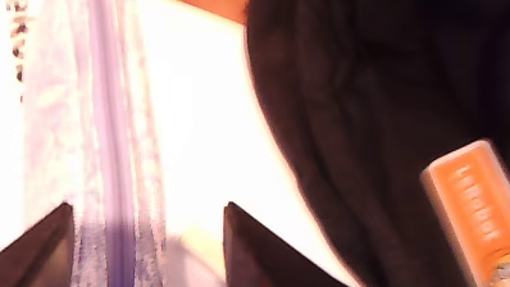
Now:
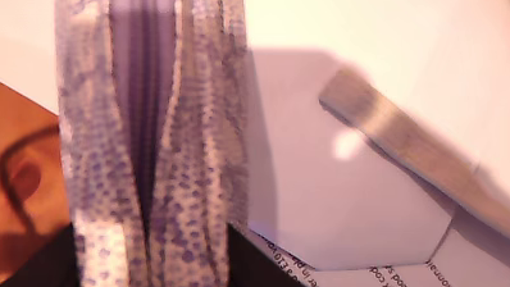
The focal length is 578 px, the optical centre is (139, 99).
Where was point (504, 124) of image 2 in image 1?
hidden
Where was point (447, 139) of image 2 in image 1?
hidden
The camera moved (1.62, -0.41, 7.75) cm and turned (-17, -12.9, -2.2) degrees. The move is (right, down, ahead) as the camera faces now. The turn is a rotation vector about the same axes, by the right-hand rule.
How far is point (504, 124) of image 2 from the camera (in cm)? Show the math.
Same point in image 1: hidden, so can't triangulate
Estimated depth ≈ 21.0 cm
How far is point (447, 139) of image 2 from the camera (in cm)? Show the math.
Same point in image 1: hidden, so can't triangulate
Estimated depth ≈ 21.2 cm
